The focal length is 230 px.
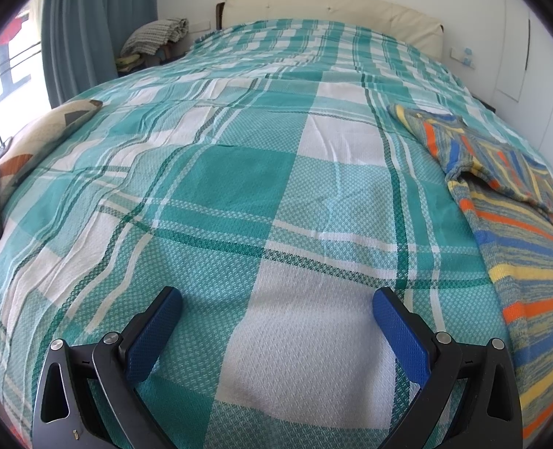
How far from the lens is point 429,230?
0.116m

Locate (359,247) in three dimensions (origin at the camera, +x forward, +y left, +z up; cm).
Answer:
(11.1, -4.3, -1.2)

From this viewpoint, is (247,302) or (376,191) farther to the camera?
(376,191)

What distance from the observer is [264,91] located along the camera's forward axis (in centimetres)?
27.6

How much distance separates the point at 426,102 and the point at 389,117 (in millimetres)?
171

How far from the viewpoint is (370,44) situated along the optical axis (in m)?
0.891

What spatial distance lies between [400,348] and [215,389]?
7.5 centimetres

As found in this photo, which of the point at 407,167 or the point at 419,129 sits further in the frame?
the point at 419,129

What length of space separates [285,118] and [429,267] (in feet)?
0.593

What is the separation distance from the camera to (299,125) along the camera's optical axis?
19.6 centimetres

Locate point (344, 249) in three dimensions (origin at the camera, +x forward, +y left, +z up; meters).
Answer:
(0.111, -0.035, -0.013)

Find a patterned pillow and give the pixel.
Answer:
(41, 136)

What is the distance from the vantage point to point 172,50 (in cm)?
150.0

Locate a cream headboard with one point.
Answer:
[331,11]

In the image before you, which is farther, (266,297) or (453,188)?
(453,188)

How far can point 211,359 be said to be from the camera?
0.079 m

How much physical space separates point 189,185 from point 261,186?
0.049 m

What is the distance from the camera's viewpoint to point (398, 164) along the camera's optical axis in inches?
6.39

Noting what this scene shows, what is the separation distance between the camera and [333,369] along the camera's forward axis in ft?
0.250
